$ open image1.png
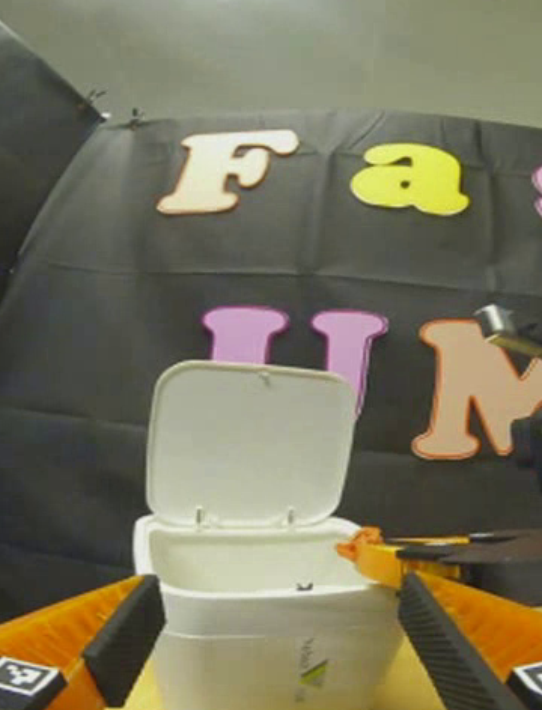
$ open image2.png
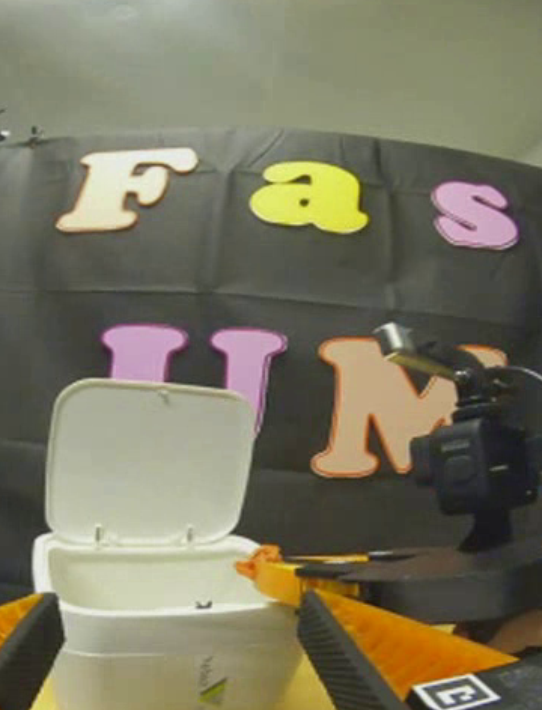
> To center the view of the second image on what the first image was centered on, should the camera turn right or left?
left
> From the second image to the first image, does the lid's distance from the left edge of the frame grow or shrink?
grow
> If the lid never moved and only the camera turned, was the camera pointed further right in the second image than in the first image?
yes
